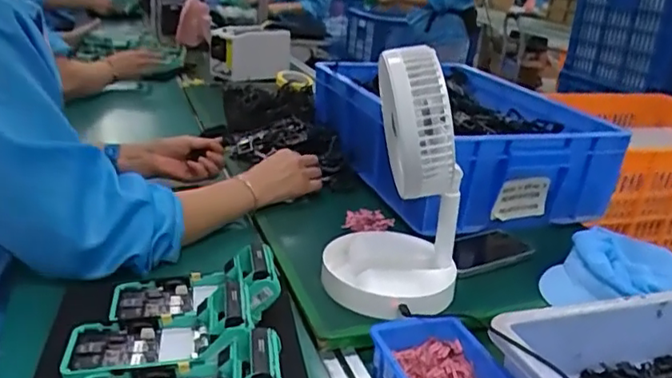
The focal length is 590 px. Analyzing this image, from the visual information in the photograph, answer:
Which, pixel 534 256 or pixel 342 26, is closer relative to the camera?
pixel 534 256

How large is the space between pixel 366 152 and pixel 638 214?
0.575m

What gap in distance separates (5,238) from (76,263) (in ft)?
0.249

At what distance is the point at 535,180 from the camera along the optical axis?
2.644 ft

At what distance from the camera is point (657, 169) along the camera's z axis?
43.26 inches

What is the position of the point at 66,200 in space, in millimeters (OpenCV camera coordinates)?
(-281, 12, 618)

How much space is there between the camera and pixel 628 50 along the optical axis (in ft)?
4.775

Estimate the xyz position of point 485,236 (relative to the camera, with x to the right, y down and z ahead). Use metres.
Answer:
(0.208, 0.067, 0.828)

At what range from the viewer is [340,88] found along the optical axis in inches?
38.11

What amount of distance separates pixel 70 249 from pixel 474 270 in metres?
0.469

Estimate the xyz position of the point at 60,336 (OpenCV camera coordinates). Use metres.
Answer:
(-0.311, 0.166, 0.670)

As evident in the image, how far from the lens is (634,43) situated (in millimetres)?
1444

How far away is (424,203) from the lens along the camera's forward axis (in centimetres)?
75.6

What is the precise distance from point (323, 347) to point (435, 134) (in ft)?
0.791

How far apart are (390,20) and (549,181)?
3.933 feet

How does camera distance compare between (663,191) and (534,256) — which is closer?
(534,256)

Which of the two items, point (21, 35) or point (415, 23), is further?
point (415, 23)

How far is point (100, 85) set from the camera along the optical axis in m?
1.277

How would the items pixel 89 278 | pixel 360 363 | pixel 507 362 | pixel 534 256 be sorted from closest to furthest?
pixel 507 362, pixel 360 363, pixel 89 278, pixel 534 256

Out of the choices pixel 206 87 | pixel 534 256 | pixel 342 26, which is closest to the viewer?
pixel 534 256

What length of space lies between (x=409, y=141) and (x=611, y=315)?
10.29 inches

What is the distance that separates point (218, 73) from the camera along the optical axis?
4.343ft

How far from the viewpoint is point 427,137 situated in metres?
0.550
